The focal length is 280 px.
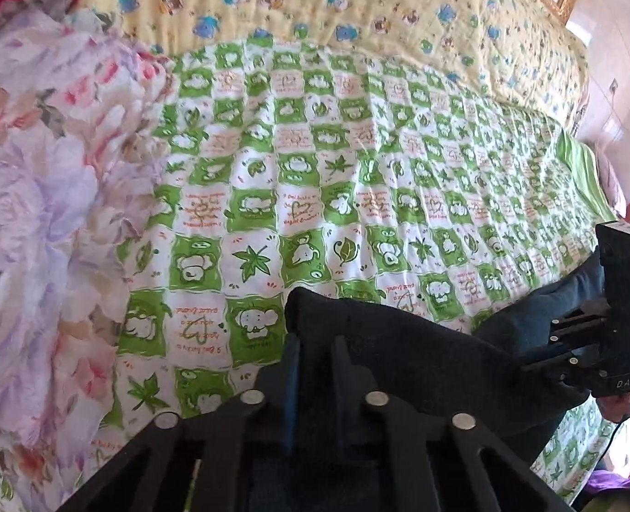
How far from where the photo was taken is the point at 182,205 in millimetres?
208

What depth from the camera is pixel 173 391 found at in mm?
138

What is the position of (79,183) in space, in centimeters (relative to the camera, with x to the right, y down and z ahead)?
(-18.5, -6.0, 16.0)

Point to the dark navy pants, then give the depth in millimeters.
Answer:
(412,356), 143 millimeters

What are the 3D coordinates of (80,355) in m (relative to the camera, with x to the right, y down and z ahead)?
(-0.148, 0.060, 0.124)

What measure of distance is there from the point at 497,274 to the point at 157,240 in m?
0.326

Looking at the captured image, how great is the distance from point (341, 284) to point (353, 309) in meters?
0.058

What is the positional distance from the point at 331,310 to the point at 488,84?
23.85 inches

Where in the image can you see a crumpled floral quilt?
(22, 191)

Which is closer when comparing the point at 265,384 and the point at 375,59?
the point at 265,384

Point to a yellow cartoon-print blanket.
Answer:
(366,8)

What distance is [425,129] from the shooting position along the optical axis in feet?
1.137

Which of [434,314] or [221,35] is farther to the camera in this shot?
[221,35]

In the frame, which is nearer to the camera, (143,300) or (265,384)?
(265,384)

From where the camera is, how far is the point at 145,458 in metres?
0.048

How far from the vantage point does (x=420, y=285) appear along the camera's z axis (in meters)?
0.228

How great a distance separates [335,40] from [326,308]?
40.2cm

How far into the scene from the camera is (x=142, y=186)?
0.204 m

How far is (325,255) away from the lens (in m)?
0.216

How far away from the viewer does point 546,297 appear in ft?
0.753

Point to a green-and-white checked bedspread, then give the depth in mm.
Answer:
(320, 169), 263 mm
